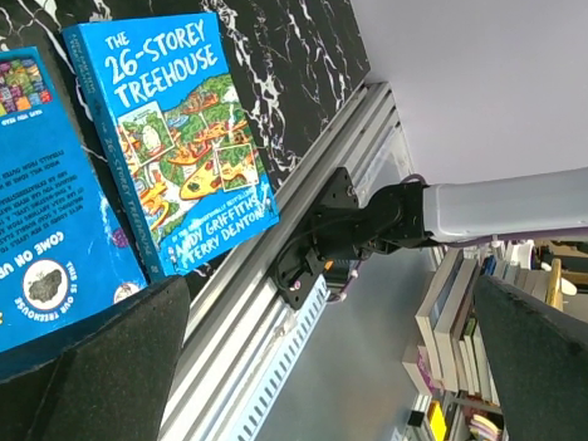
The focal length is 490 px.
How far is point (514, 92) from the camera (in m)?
0.73
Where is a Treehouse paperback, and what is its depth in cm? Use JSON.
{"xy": [170, 119], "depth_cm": 38.7}
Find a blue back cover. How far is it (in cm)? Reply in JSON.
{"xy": [35, 258], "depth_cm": 28.2}
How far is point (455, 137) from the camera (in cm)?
82.0
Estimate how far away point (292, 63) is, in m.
0.57
